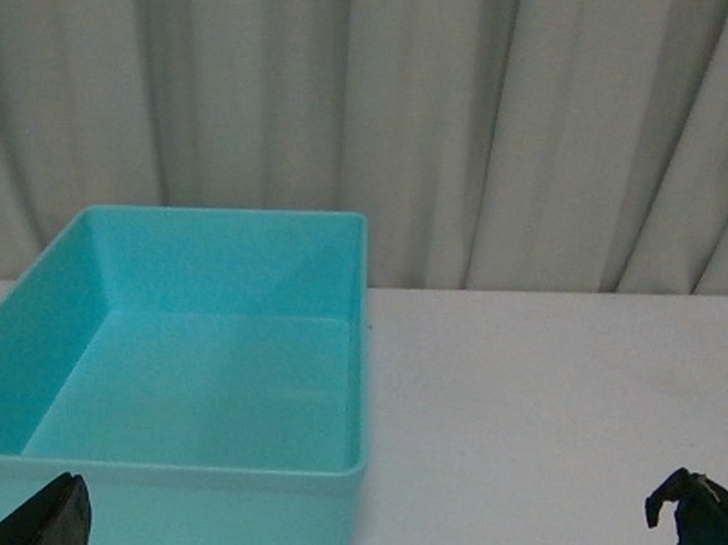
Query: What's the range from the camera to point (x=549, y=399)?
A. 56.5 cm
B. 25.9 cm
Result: A
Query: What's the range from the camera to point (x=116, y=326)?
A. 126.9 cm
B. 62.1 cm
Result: B
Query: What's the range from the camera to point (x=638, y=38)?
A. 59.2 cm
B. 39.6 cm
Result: A
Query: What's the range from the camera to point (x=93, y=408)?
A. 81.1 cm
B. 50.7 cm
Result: B
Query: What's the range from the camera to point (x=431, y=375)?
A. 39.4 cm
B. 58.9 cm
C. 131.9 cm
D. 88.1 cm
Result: B
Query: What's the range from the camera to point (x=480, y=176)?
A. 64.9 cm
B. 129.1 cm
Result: A
